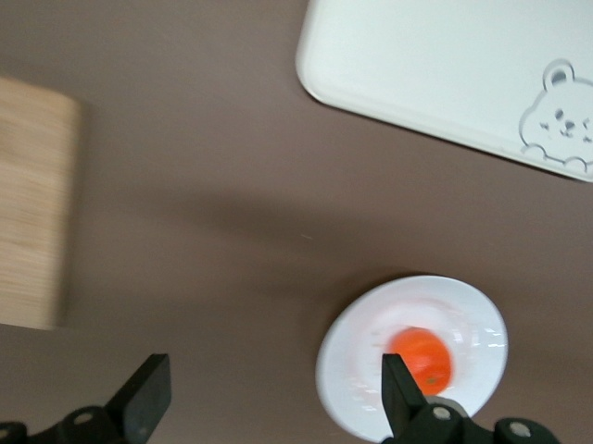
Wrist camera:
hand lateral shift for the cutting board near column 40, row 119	23 cm to the left
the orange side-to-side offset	16 cm to the right
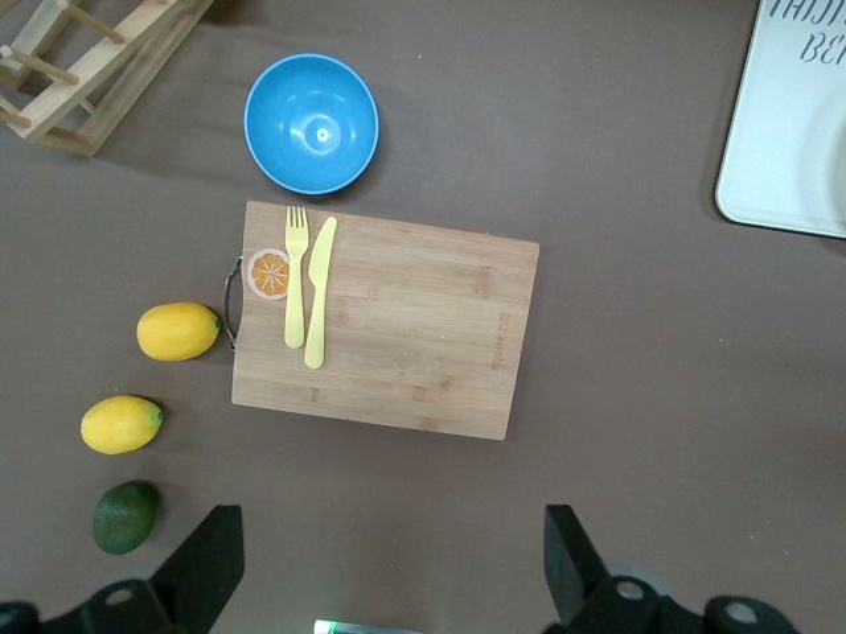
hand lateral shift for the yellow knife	11 cm to the left
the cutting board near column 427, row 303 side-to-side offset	1 cm to the right
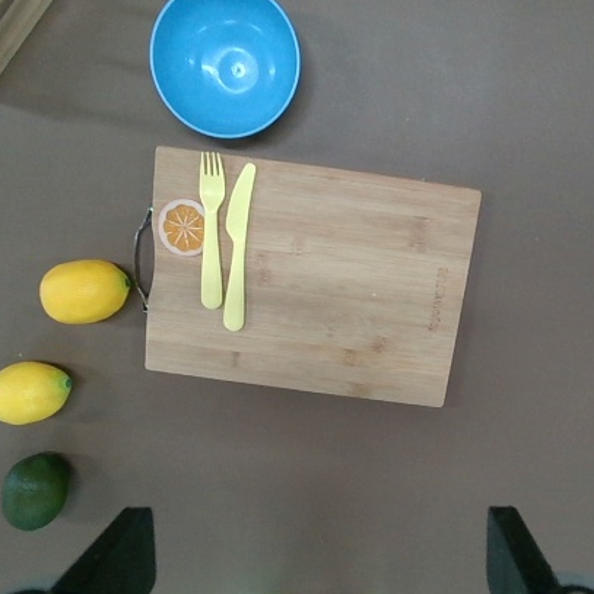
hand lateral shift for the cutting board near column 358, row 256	1 cm to the right
